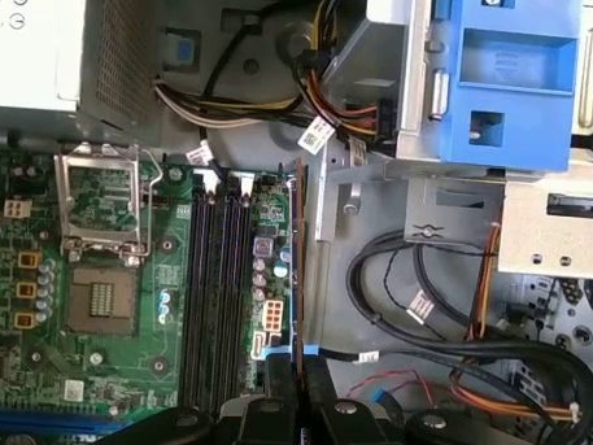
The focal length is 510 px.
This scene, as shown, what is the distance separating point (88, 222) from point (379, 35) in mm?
205

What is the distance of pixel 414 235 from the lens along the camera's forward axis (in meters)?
0.279

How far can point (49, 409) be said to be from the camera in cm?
30.7

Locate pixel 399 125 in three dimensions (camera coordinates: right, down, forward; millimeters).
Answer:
(33, -32, 170)

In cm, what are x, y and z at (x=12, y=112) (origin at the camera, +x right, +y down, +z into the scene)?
(-10.3, -4.0, 17.8)

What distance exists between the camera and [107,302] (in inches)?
12.03

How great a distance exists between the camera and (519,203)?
0.577ft

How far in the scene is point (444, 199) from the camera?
27.9 centimetres

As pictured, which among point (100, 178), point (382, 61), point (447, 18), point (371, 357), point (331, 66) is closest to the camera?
point (447, 18)

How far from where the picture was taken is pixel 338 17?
237 mm

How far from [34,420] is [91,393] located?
0.125 feet

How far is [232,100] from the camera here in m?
0.311

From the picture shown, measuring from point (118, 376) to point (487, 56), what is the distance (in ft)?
0.878

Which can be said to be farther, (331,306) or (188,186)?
(331,306)

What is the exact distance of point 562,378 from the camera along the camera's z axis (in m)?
0.282

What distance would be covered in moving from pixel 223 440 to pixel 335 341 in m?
0.233

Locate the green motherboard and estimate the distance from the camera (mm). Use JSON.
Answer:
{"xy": [3, 337], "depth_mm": 299}

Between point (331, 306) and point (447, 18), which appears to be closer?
point (447, 18)
